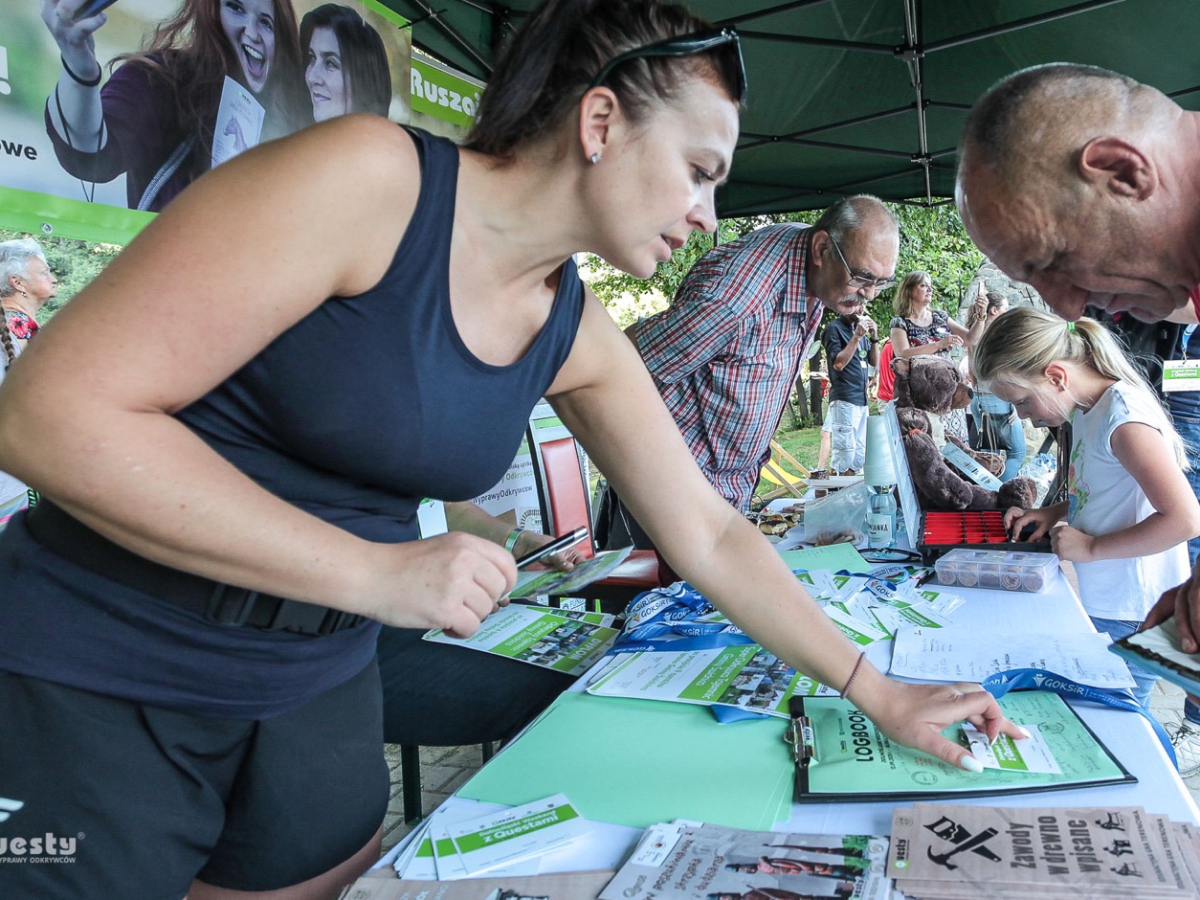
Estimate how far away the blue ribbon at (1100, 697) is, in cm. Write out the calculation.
Endpoints: (983, 679), (1176, 757)
Real span ≈ 32.2 cm
Span in pixels = √((1176 − 983)² + (757 − 679)²) = 208 px
Focal length ≈ 830 px
Depth = focal length × real span / span in pixels = 830 × 32.2 / 208 = 128.5 cm
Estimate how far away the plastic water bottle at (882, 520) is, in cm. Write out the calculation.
Endpoints: (883, 485), (880, 549)
Real span ≈ 19.2 cm
Span in pixels = √((883 − 880)² + (549 − 485)²) = 64 px
Depth = focal length × real span / span in pixels = 830 × 19.2 / 64 = 249.0 cm
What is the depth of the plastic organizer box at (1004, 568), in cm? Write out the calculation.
Endpoints: (935, 568), (1058, 573)
Real span ≈ 29.4 cm
Span in pixels = √((1058 − 935)² + (573 − 568)²) = 123 px
Depth = focal length × real span / span in pixels = 830 × 29.4 / 123 = 198.4 cm
